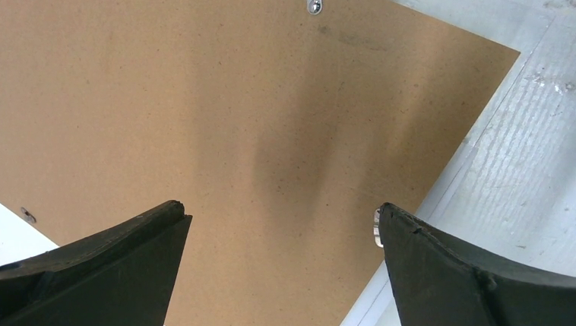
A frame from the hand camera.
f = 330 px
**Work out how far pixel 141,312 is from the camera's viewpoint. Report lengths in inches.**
roughly 4.2 in

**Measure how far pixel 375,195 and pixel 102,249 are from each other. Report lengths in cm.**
roughly 14.1 cm

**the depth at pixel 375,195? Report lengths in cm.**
roughly 18.7 cm

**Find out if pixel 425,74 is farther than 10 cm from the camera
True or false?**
true

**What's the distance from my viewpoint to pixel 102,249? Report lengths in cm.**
roughly 8.8 cm

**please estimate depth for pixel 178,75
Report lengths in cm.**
roughly 22.1 cm

